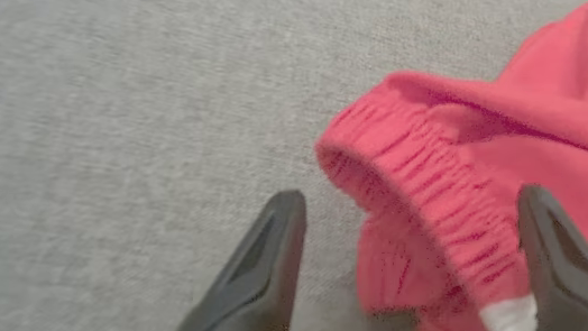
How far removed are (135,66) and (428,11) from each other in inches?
4.84

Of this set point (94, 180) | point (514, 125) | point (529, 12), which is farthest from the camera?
point (529, 12)

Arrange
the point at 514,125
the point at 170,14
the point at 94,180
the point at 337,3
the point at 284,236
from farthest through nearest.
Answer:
the point at 337,3 > the point at 170,14 > the point at 94,180 > the point at 514,125 > the point at 284,236

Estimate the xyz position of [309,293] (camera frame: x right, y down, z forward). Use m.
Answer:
(0.004, 0.033, 0.143)

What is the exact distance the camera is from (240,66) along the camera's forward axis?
185 mm

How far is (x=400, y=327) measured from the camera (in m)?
0.143

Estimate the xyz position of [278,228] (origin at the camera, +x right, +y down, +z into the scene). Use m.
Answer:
(-0.002, 0.011, 0.096)

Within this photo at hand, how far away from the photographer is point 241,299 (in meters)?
0.083

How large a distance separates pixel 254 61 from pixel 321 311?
8.7 centimetres

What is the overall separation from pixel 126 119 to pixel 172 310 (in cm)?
5.7

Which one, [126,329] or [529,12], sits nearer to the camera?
[126,329]

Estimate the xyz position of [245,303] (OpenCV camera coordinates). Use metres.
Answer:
(-0.007, 0.020, 0.082)

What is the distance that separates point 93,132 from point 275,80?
0.185 feet

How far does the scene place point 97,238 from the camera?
142mm

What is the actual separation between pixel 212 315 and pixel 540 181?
0.082m

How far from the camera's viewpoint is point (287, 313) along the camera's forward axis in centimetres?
9.0

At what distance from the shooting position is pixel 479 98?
12.5 cm

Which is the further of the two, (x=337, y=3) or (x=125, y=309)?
(x=337, y=3)

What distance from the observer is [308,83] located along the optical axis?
187 mm

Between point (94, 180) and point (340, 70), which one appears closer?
point (94, 180)

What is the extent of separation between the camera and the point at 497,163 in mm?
126

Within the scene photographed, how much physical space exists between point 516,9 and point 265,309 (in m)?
0.226

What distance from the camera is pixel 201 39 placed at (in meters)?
0.189
